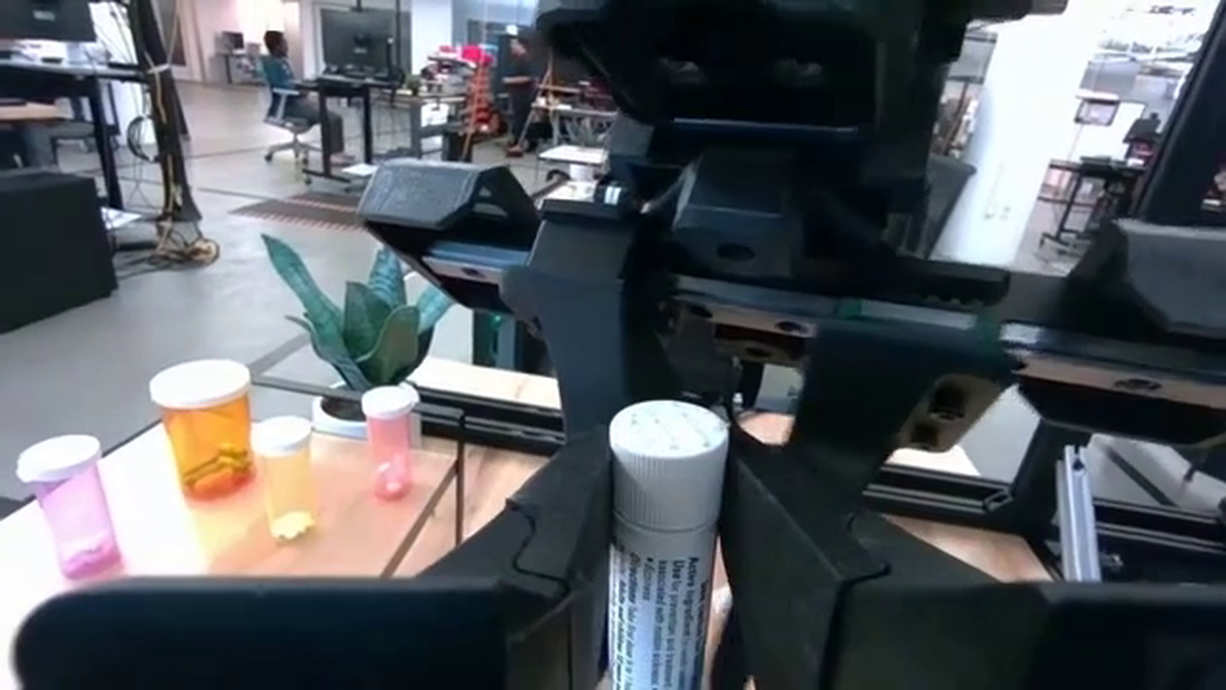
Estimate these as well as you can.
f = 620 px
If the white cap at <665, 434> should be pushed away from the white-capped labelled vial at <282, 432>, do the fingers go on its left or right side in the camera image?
left
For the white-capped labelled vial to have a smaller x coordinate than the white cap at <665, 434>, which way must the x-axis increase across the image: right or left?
right
